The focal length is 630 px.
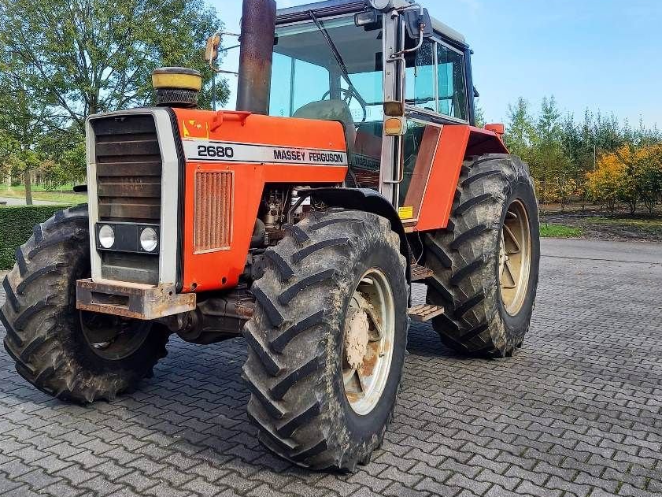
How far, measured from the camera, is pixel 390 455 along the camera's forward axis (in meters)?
3.53

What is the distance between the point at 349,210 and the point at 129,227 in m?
1.25

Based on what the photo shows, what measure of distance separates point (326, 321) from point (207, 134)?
1.23m

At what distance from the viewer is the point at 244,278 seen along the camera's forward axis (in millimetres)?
3839

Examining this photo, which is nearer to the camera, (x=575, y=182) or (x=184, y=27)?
(x=184, y=27)

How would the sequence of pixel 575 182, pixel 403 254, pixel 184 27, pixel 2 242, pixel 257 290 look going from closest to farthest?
pixel 257 290 < pixel 403 254 < pixel 2 242 < pixel 184 27 < pixel 575 182

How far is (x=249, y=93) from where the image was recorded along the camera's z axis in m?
4.15

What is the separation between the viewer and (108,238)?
11.7ft

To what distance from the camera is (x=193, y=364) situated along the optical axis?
5.20 metres

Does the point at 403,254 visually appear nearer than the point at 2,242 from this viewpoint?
Yes

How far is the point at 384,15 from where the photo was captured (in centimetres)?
437

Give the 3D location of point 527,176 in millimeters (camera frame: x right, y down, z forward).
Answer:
(1809, -674, 5924)

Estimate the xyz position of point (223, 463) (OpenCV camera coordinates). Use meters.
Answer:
(-0.57, 1.13, 3.35)

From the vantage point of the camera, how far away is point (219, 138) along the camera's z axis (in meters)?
3.44

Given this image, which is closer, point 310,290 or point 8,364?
point 310,290

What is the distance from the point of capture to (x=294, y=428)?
2.94 metres

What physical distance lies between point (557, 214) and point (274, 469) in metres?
21.2

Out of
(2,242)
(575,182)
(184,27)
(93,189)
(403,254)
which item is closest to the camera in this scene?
(93,189)

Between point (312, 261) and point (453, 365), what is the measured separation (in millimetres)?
2577

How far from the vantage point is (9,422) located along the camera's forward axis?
12.8ft

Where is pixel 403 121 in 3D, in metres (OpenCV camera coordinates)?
(0.51, -0.89, 4.44)

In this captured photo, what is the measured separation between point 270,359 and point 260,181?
120cm

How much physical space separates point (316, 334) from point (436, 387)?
2.01 meters
